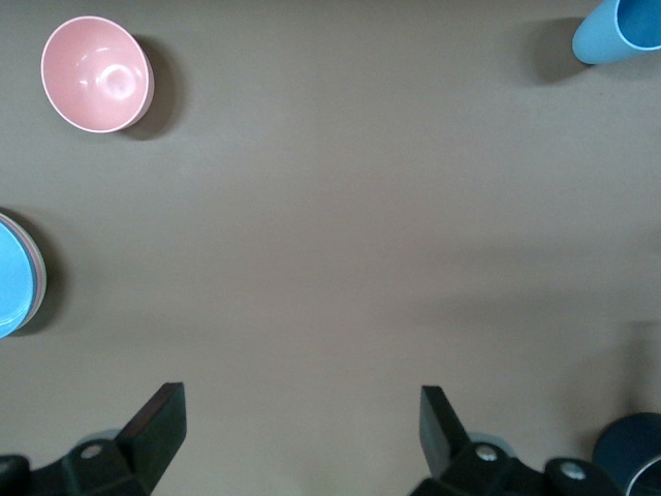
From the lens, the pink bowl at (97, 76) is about 52.5 centimetres away.
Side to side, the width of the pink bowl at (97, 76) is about 13.3 centimetres.
